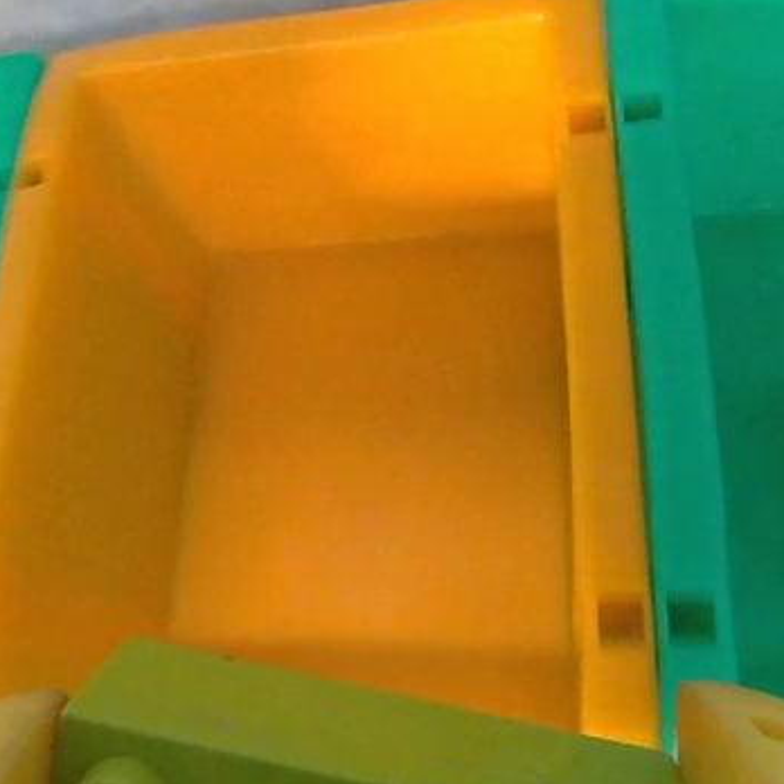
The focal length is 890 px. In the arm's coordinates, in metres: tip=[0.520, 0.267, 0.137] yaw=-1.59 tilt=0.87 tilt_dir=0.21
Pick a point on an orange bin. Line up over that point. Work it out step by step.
Orange bin: at (303, 408)
Spot straight below the gripper: (362, 736)
Error right in the picture ≈ -0.045 m
Error up in the picture ≈ 0.086 m
Picture right, in the arm's axes = (cos(yaw), sin(yaw)) = (cos(-1.59), sin(-1.59)) = (-0.019, -1.000)
Picture up, in the arm's axes = (-sin(yaw), cos(yaw)) = (1.000, -0.019)
Move = error right × picture right + error up × picture up = -0.045 × (-0.019, -1.000) + 0.086 × (1.000, -0.019) = (0.087, 0.043) m
Target = tip + move = (0.520, 0.267) + (0.087, 0.043) = (0.607, 0.310) m
Distance to move = √(0.087² + 0.043²) = 0.097 m
Lined up already (within 0.02 m)? 0.097 ≥ 0.02, so no
